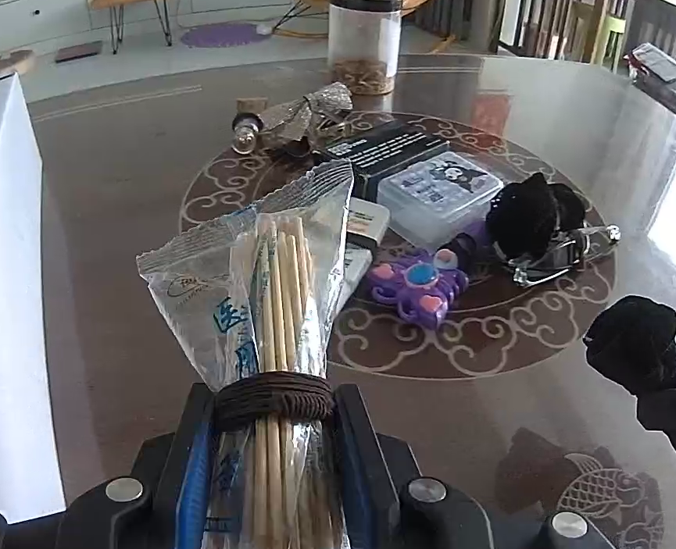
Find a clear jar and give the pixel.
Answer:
[364, 40]

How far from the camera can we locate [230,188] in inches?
15.57

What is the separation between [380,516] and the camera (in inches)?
2.81

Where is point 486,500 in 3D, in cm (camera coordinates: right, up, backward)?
(7.9, -11.4, -22.0)

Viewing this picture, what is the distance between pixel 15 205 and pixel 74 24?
2819mm

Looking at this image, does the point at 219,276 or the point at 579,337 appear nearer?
the point at 219,276

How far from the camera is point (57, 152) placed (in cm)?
43.4

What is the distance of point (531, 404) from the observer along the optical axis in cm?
26.4

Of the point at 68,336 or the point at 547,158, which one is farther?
the point at 547,158

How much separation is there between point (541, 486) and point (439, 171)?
0.805 ft

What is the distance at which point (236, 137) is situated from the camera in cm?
42.4

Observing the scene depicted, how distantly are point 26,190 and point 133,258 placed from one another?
10.7 cm

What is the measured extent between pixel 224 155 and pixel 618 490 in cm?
41.5

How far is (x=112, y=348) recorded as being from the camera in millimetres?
268

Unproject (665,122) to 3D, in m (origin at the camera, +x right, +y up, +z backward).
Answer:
(0.571, 0.253, -0.657)

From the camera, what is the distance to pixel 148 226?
353 millimetres

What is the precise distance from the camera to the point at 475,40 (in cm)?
255.9

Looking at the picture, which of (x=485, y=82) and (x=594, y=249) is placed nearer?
(x=594, y=249)
